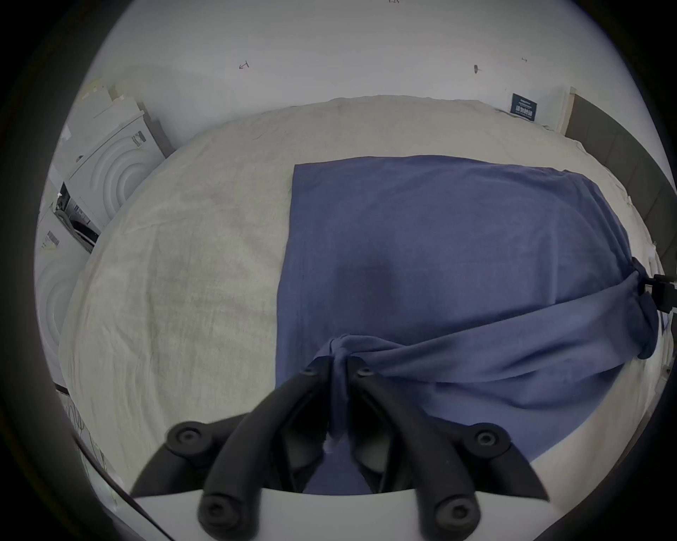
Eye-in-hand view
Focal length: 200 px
The range from the camera to point (262,232) is 19.9 cm.
The distance between the lens and point (417,151) is 25.2 cm.
Point (340,107) appears at a camera distance of 46.4 cm.
Out of point (396,227) and point (428,359), the one further from the camera is point (396,227).
Between point (231,343) and point (485,124), the one that comes first in depth is point (231,343).
Between point (262,232) and point (417,151), the distance is 24.9 cm.
